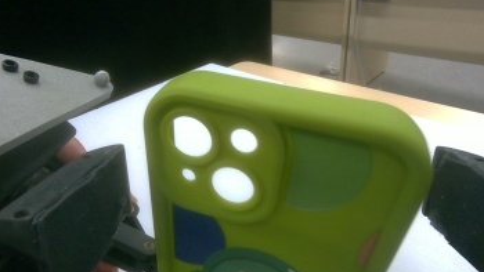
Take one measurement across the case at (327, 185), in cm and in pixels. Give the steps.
Physical span ≈ 7.8 cm
Edge pixels: (151, 185), (429, 185)
Span in pixels = 429 - 151 = 278 px
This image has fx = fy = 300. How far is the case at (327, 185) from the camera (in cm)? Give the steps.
Depth = focal length * physical span / span in pixels = 300 * 7.8 / 278 = 8.4 cm
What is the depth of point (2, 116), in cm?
8.5
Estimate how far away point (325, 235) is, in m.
0.09
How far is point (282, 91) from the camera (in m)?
0.08
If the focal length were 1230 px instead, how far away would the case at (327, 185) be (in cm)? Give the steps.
Depth = focal length * physical span / span in pixels = 1230 * 7.8 / 278 = 34.5 cm
